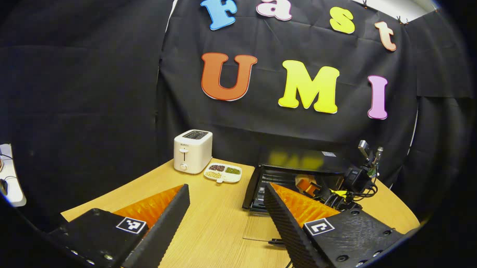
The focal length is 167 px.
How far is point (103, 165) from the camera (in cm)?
63.3
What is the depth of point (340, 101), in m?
0.728
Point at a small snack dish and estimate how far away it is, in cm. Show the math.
Pixel: (222, 172)
Edge pixels: (203, 172), (241, 175)
Span in pixels = √((241 - 203)² + (175 - 172)²) = 38 px
Actual span ≈ 14.4 cm
Depth = focal length · actual span / span in pixels = 167 · 14.4 / 38 = 63.3 cm
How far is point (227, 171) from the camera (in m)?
0.625
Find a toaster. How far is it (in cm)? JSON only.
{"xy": [192, 151], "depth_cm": 56.4}
